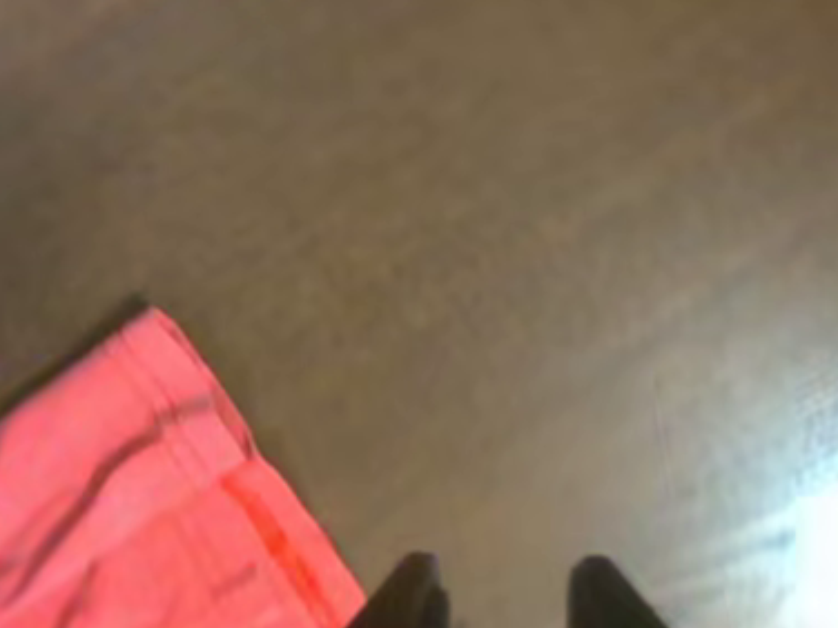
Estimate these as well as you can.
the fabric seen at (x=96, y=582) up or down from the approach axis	down
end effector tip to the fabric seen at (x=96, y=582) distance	0.20 m
